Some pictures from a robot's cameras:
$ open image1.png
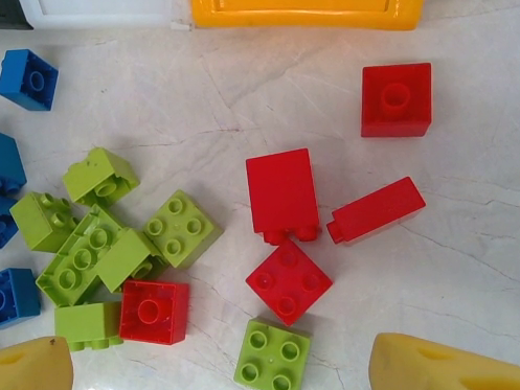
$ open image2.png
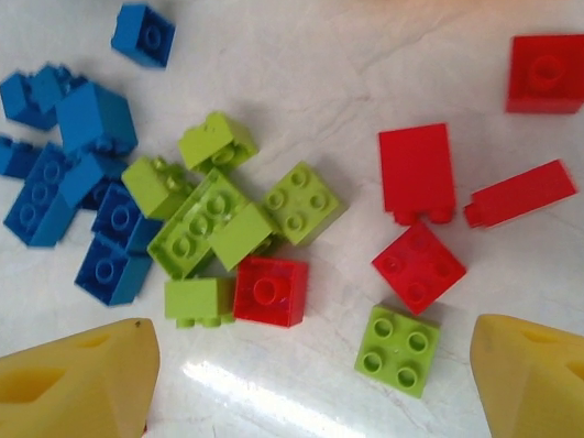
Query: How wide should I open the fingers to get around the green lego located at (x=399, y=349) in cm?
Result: ~3.1 cm
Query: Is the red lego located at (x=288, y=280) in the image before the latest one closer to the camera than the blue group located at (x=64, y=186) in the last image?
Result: yes
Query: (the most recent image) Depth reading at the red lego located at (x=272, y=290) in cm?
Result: ~21.9 cm
